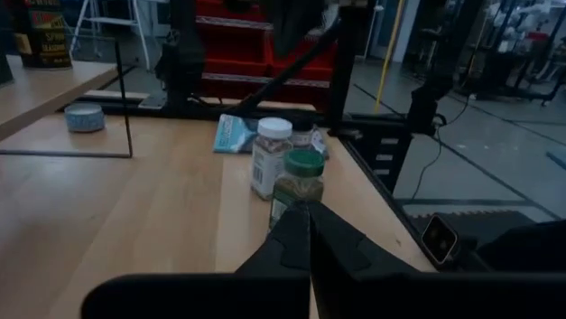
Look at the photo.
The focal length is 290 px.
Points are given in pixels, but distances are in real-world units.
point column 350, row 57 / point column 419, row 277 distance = 67.0 cm.
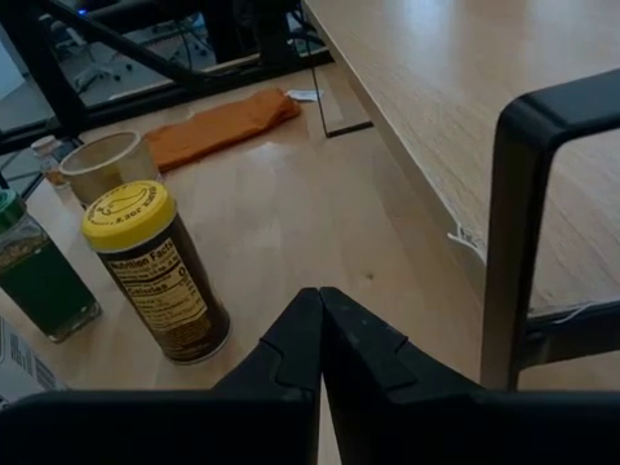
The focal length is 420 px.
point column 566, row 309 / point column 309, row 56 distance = 66.3 cm.
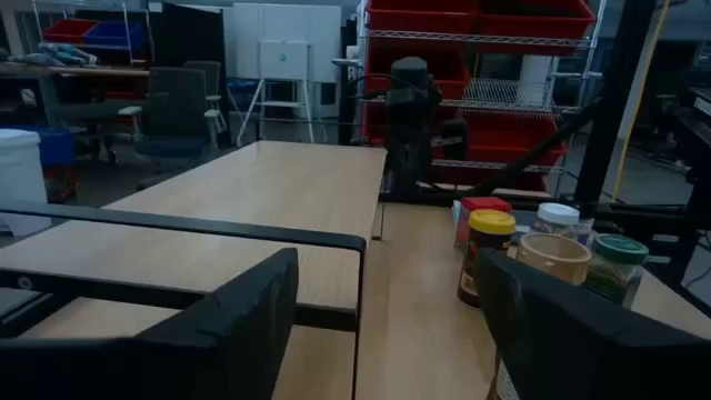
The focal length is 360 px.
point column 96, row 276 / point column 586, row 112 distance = 77.4 cm.
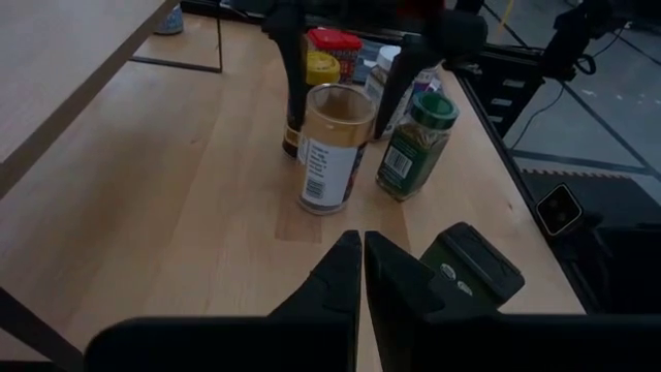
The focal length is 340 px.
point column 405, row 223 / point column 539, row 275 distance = 14.0 cm.
